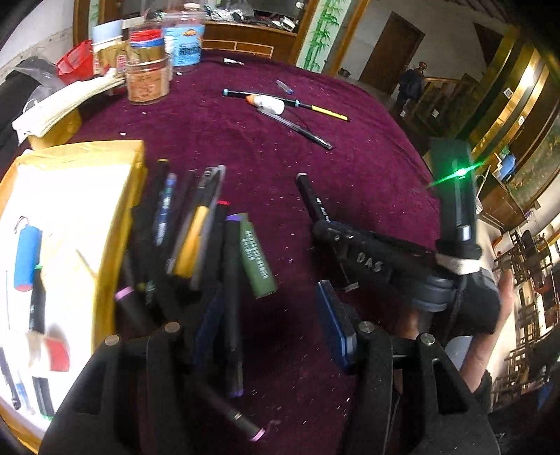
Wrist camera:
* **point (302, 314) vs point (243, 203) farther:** point (243, 203)
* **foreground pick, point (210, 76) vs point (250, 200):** point (250, 200)
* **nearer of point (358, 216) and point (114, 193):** point (114, 193)
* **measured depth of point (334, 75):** 102.0 cm
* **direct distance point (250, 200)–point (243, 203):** 0.9 cm
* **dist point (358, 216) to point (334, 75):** 122.2 cm
